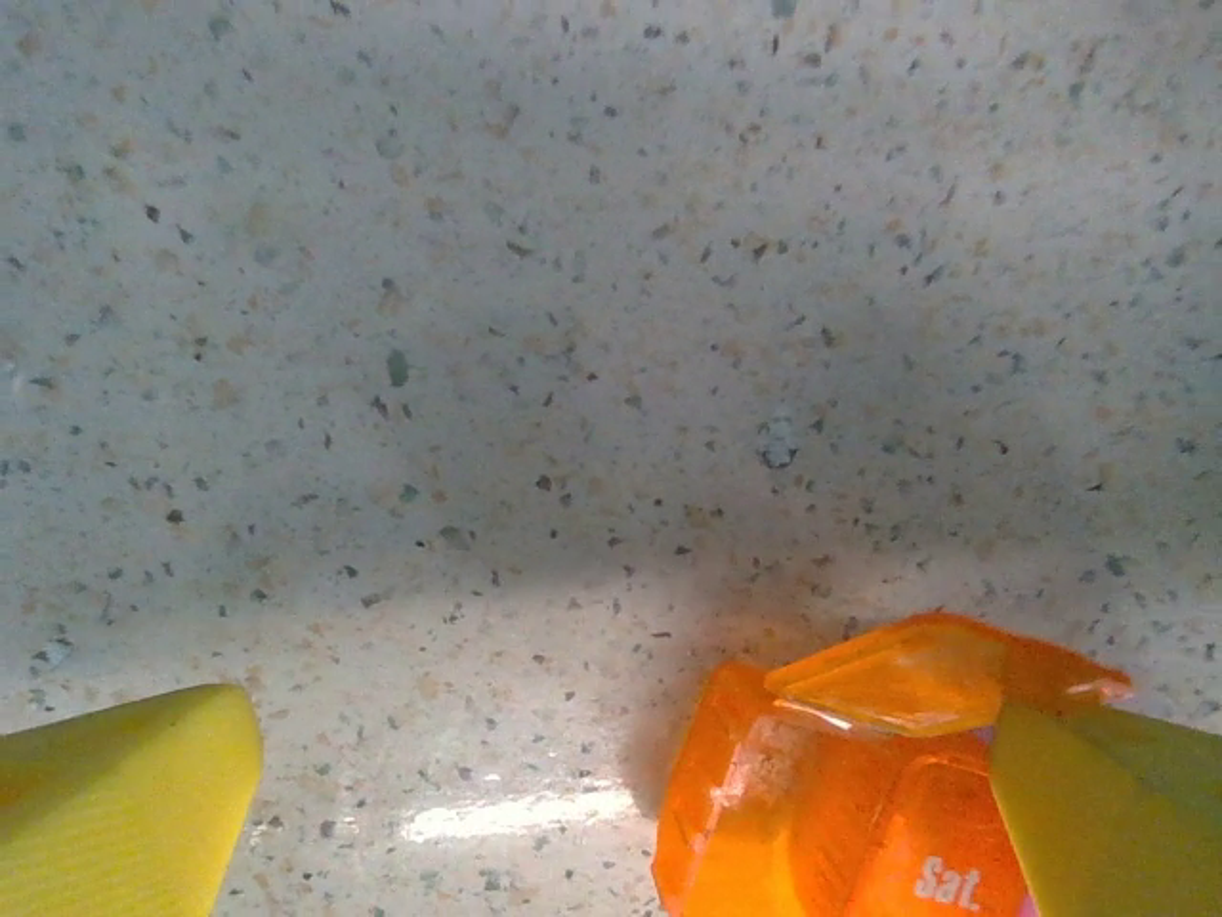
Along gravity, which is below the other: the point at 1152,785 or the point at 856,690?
point at 856,690

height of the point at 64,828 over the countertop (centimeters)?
5.5

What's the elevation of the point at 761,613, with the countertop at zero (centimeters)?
0.0

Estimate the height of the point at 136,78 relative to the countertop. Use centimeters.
0.0

